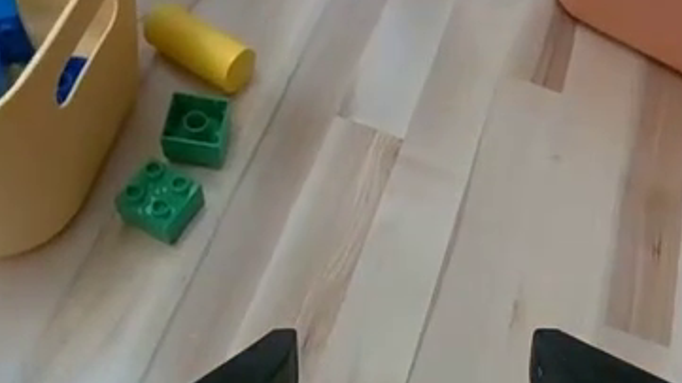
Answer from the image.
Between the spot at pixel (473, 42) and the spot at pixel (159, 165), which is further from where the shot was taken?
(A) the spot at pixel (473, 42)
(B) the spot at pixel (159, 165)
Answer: A
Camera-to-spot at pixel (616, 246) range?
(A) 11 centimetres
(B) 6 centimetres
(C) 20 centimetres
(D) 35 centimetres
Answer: D
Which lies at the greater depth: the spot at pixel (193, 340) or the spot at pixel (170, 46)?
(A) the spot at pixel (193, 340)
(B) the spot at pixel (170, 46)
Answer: B
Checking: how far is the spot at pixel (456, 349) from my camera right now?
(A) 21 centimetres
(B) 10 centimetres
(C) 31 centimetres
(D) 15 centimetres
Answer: C
